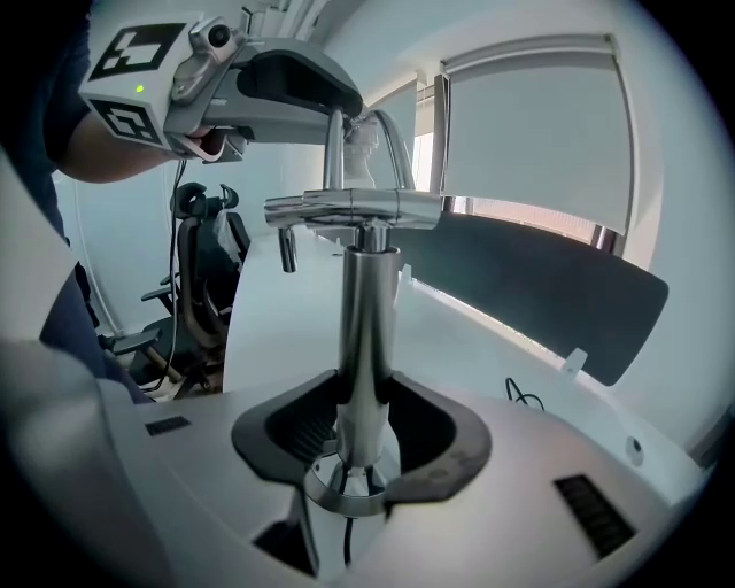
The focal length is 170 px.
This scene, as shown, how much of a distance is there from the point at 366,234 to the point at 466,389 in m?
0.304

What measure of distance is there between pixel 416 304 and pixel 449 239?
0.214 m

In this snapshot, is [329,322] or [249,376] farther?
[329,322]

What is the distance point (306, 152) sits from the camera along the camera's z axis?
54.88 inches

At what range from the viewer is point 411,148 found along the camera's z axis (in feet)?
2.249

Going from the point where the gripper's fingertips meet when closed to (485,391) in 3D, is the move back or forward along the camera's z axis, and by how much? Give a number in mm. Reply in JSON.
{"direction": "forward", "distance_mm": 127}

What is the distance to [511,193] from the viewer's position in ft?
1.501

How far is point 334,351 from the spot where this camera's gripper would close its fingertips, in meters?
0.218

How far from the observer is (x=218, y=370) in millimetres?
868

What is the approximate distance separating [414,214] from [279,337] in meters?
0.359

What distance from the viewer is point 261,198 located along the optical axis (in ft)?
4.572

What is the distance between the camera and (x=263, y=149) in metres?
1.196

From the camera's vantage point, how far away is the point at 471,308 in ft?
1.562

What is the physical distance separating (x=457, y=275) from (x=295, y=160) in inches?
71.38

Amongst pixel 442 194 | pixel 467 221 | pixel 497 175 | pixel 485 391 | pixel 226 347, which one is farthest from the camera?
pixel 442 194

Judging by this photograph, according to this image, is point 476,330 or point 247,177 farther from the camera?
point 247,177

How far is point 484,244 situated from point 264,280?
0.711 m

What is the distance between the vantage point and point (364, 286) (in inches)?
2.82

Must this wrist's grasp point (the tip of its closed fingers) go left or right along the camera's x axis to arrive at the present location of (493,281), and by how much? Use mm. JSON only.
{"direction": "right", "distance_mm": 323}

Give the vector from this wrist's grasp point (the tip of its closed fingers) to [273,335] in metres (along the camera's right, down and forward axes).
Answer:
(-0.193, 0.045, 0.227)

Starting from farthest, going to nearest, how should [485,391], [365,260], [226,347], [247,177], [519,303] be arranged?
[247,177]
[519,303]
[226,347]
[485,391]
[365,260]

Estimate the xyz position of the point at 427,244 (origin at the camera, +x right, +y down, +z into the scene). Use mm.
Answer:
(193, -148, 532)

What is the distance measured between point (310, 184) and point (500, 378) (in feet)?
6.525

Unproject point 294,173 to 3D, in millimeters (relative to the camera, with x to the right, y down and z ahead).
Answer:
(-725, -1144, 1443)

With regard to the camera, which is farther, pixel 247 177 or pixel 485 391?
pixel 247 177

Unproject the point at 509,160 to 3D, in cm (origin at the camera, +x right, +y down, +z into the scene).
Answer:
(49.8, -45.8, 41.9)

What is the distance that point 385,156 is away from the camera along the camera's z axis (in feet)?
2.721
